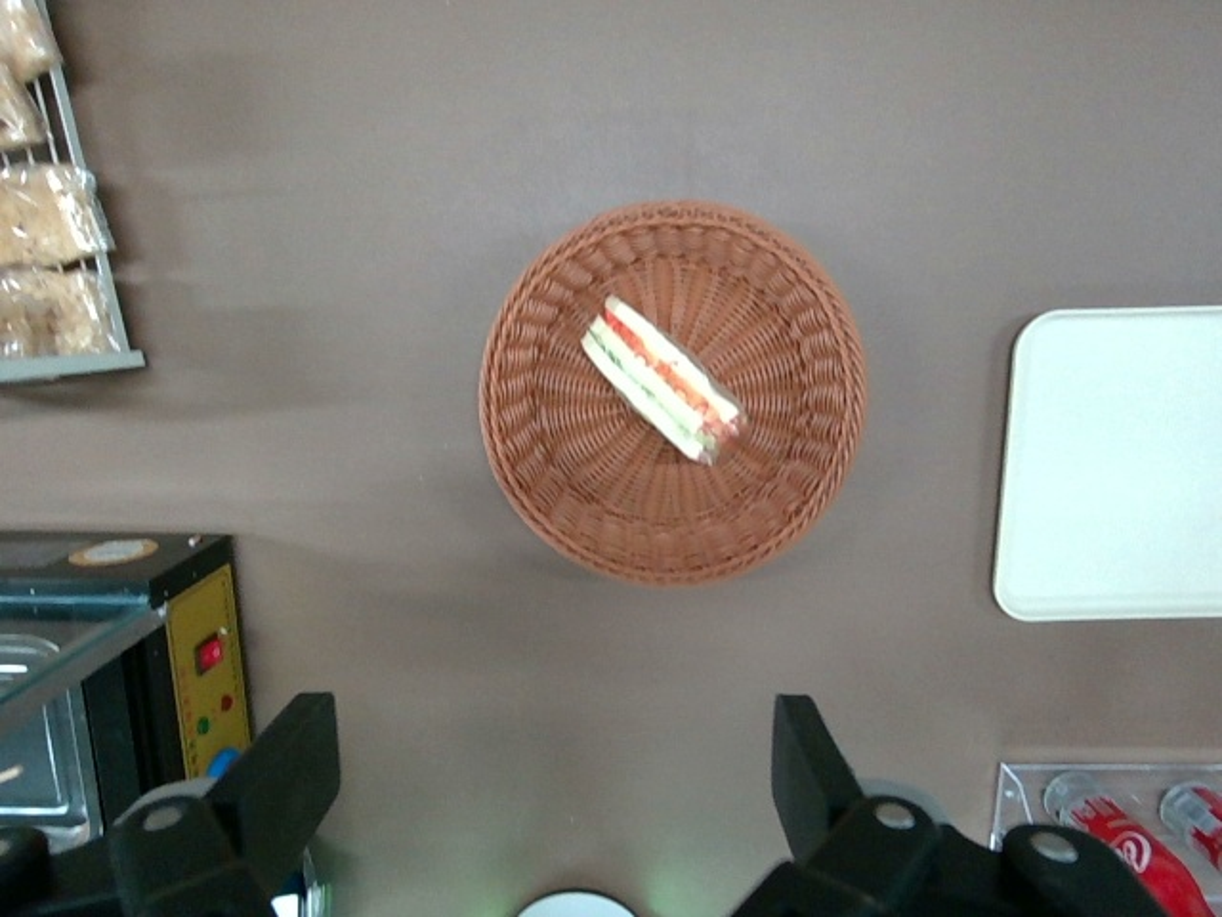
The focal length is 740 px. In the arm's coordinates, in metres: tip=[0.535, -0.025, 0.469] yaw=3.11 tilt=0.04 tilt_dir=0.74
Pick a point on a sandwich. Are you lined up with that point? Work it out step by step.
Sandwich: at (659, 375)
Where the gripper would land: (613, 426)
Offset right in the image: about 0.036 m
Offset up in the image: about 0.046 m
Image right, in the arm's axes = (cos(yaw), sin(yaw)) = (cos(3.11), sin(3.11)) = (-1.000, 0.032)
Image up, in the arm's axes = (-sin(yaw), cos(yaw)) = (-0.032, -1.000)
Move = offset right * image right + offset up * image up = 0.036 * (-1.000, 0.032) + 0.046 * (-0.032, -1.000) = (-0.037, -0.045) m
New position = tip + move = (0.535, -0.025) + (-0.037, -0.045) = (0.498, -0.070) m
Distance to move = sqrt((-0.037)^2 + (-0.045)^2) = 0.058 m
Lined up (within 0.02 m)? 0.058 >= 0.02, so no
